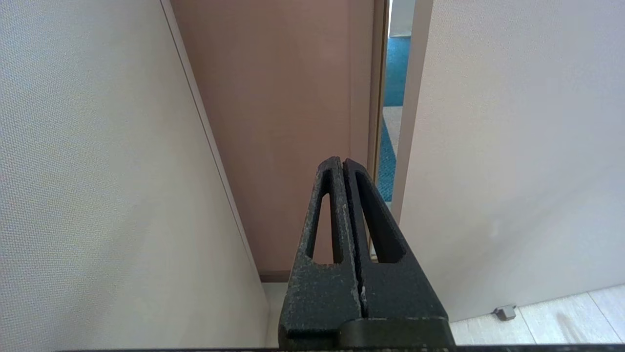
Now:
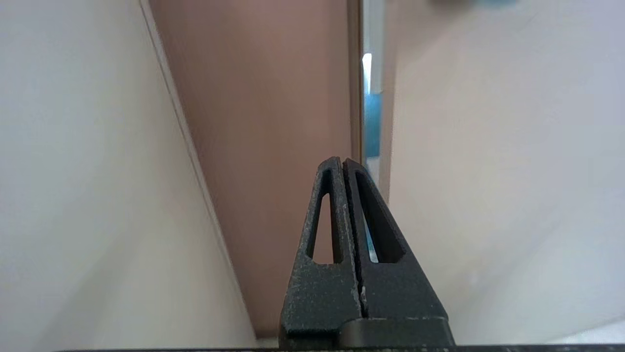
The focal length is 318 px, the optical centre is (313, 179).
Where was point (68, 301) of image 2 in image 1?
[37, 225]
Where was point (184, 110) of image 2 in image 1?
[183, 30]
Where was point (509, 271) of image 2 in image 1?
[532, 226]
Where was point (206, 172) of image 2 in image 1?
[209, 106]
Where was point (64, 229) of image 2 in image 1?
[26, 140]
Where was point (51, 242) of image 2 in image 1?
[8, 153]
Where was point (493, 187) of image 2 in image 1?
[532, 129]
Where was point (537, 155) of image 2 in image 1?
[593, 91]
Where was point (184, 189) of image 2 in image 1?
[183, 120]
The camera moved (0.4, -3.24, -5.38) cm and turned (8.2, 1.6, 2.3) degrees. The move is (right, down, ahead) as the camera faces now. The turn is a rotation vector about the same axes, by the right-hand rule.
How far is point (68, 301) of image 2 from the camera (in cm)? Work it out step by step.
In image 1: (37, 225)
Lens distortion: small
Corrected for the turn = (37, 225) rotated by (-8.2, -1.6, -2.3) degrees = (14, 287)
Disparity in x = 14 - 68 = -54 px
Pixels from centre = 14 - 313 = -299 px
Depth = (focal length × move right - pixels from centre × move ahead) / disparity = (318 × 0.4 - (-299) × (-5.38)) / (-54) = (127.2 - 1608.62) / (-54) = -1481.42 / (-54) = 27.4 cm
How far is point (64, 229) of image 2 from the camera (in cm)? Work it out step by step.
In image 1: (26, 140)
Lens distortion: small
Corrected for the turn = (26, 140) rotated by (-8.2, -1.6, -2.3) degrees = (10, 197)
Disparity in x = 10 - 64 = -54 px
Pixels from centre = 10 - 313 = -303 px
Depth = (focal length × move right - pixels from centre × move ahead) / disparity = (318 × 0.4 - (-303) × (-5.38)) / (-54) = (127.2 - 1630.14) / (-54) = -1502.94 / (-54) = 27.8 cm
